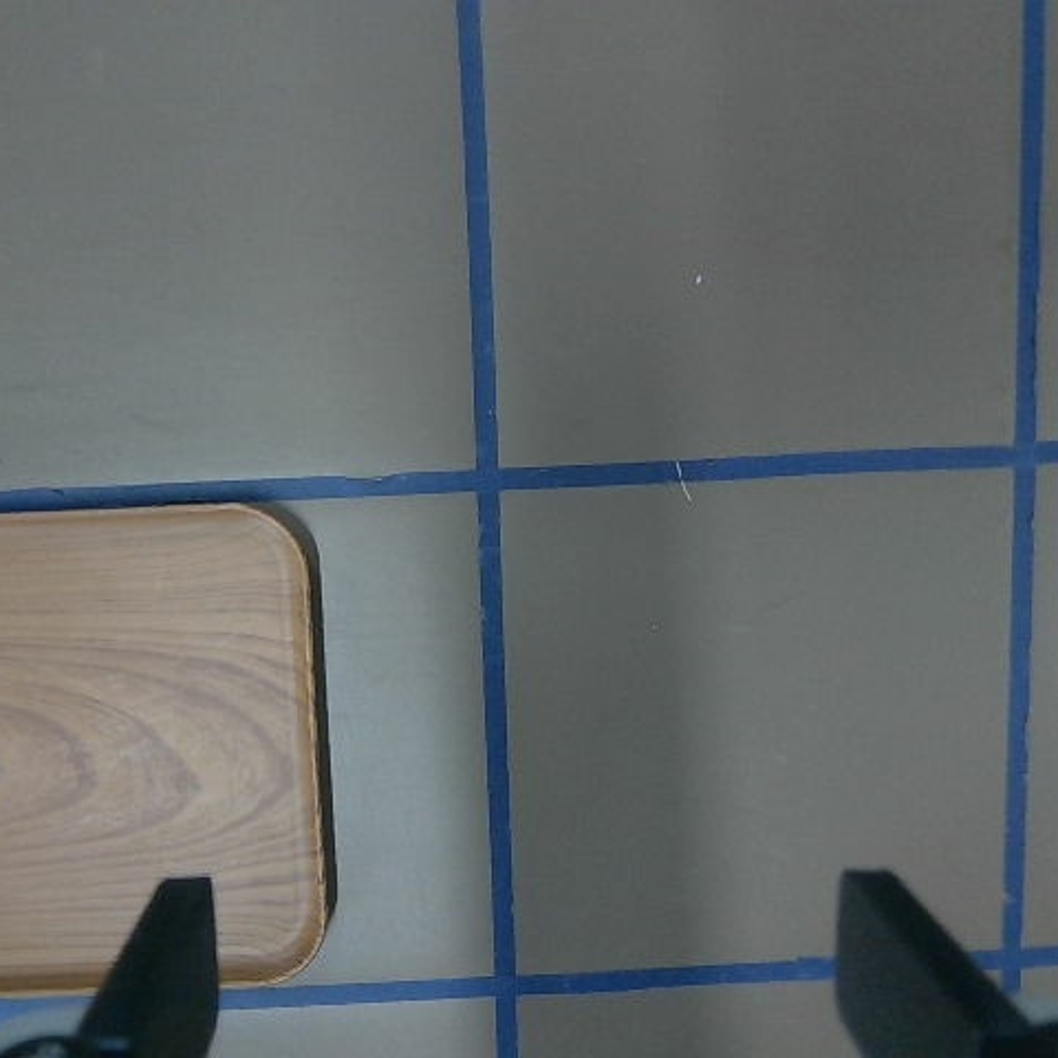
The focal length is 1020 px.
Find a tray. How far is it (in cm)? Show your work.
Location: (5, 721)
Opposite edges: (12, 516), (32, 990)
Size in the image = √((32 − 12)² + (990 − 516)²) = 474 px
Real size ≈ 22.3 cm
Distance from the camera = focal length × real size / size in the image = 1020 × 22.3 / 474 = 48.0 cm
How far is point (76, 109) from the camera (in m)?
0.437
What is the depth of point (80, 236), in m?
0.443
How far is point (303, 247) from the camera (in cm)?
44.4
